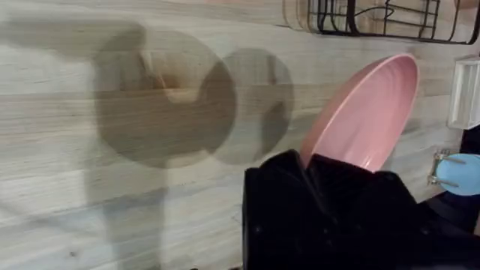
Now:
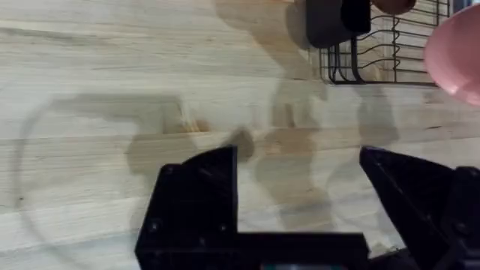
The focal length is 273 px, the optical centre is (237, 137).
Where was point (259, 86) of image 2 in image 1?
[239, 33]
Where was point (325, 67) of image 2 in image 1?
[314, 13]
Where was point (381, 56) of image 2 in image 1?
[373, 4]
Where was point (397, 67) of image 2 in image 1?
[389, 17]
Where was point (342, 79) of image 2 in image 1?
[332, 28]
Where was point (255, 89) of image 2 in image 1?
[234, 37]
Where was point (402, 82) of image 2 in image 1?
[391, 35]
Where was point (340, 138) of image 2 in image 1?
[322, 96]
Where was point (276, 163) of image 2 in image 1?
[254, 124]
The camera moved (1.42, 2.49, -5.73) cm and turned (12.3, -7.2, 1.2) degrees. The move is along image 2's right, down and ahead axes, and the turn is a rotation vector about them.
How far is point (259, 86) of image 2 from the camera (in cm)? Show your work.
In image 1: (239, 33)
Lens distortion: small
Corrected for the turn = (239, 33) rotated by (-12.3, 7.2, -1.2) degrees = (271, 95)
Disparity in x = 271 − 259 = 12 px
Pixels from centre = 271 − 237 = 34 px
Depth = (focal length × move right − pixels from centre × move ahead) ÷ disparity = (273 × 1.42 − 34 × (-5.73)) ÷ 12 = (387.66 − (-194.82)) ÷ 12 = 582.48 ÷ 12 = 48.5 cm
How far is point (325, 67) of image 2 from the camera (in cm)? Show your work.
In image 1: (314, 13)
Lens distortion: small
Corrected for the turn = (314, 13) rotated by (-12.3, 7.2, -1.2) degrees = (344, 73)
Disparity in x = 344 − 325 = 19 px
Pixels from centre = 344 − 237 = 107 px
Depth = (focal length × move right − pixels from centre × move ahead) ÷ disparity = (273 × 1.42 − 107 × (-5.73)) ÷ 19 = (387.66 − (-613.11)) ÷ 19 = 1000.77 ÷ 19 = 52.7 cm
